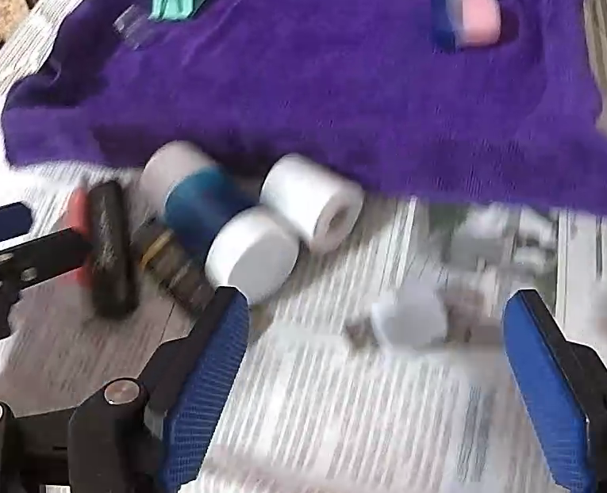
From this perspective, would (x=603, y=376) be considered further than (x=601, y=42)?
No

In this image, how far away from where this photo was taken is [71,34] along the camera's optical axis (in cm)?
30.1

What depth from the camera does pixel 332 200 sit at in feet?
0.60

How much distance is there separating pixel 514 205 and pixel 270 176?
99 millimetres

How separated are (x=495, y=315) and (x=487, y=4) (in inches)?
6.08

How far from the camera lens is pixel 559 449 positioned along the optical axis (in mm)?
74

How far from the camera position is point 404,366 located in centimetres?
17.3

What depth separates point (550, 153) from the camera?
155mm

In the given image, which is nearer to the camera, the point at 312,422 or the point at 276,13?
the point at 312,422

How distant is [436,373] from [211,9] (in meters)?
0.28

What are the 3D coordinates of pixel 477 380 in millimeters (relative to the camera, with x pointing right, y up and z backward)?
(60, -49, -162)

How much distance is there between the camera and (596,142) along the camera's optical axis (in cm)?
14.5

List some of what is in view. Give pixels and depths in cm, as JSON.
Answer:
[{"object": "small white plug", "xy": [408, 319], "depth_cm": 16.1}, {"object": "tape roll", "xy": [313, 204], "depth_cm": 18.4}]

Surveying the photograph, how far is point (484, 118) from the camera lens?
20.2 cm

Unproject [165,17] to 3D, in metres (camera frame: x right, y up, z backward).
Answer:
(-0.105, 0.161, -0.317)

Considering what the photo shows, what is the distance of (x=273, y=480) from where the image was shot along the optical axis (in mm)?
165

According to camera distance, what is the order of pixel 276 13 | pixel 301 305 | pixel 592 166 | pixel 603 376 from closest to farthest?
pixel 603 376 → pixel 592 166 → pixel 301 305 → pixel 276 13

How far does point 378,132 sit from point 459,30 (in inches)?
3.37
